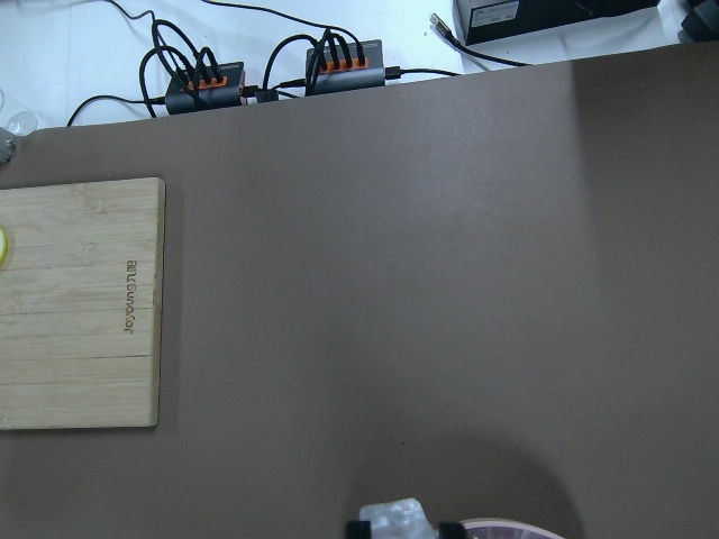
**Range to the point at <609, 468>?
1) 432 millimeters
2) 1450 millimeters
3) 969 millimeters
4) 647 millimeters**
1) 432 millimeters

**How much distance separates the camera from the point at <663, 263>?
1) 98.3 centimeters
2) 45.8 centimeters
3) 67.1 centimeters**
2) 45.8 centimeters

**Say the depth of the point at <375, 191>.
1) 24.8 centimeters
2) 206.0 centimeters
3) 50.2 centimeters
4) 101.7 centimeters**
3) 50.2 centimeters

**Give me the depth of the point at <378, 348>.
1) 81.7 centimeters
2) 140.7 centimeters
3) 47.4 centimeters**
3) 47.4 centimeters

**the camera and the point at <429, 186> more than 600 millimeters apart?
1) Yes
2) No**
2) No

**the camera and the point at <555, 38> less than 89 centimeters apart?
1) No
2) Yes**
2) Yes

